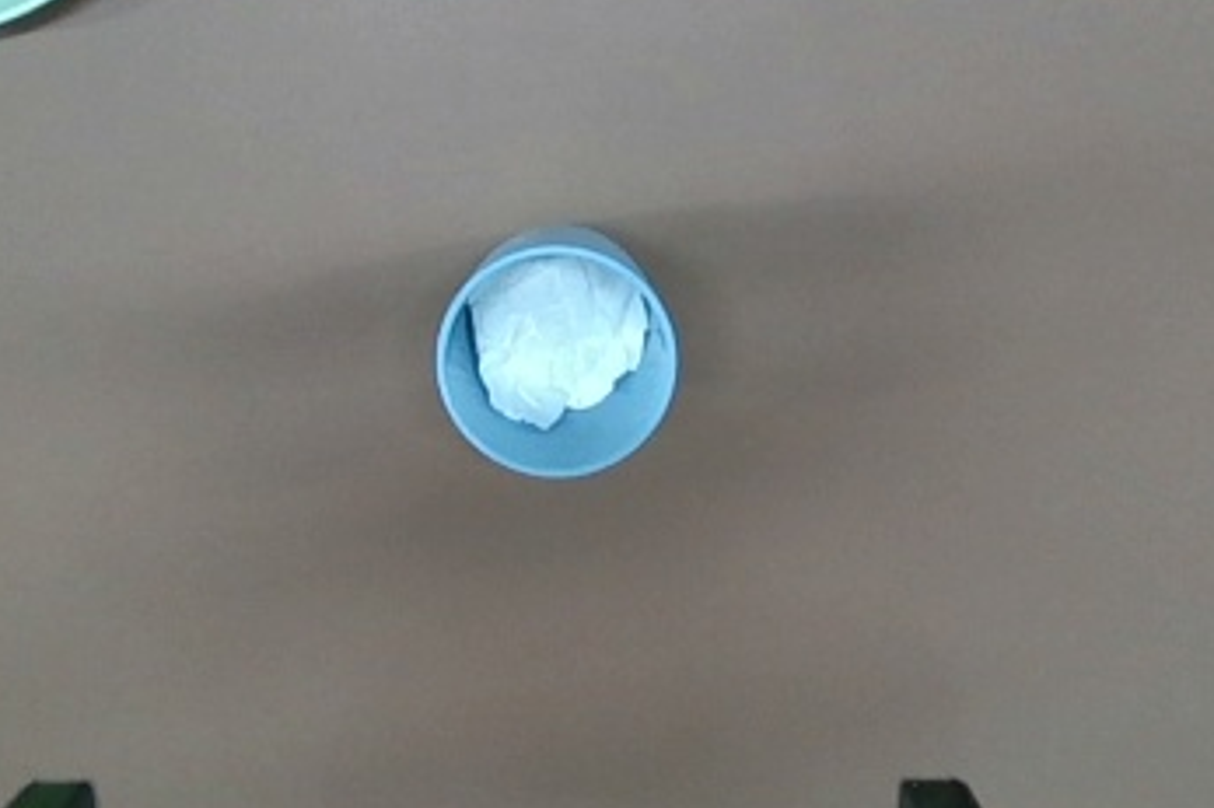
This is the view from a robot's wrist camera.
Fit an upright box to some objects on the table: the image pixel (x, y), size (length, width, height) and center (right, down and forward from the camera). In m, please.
blue cup: [582, 445], [0.080, 0.079, 0.084], [-0.018, -0.026, 0.503] m

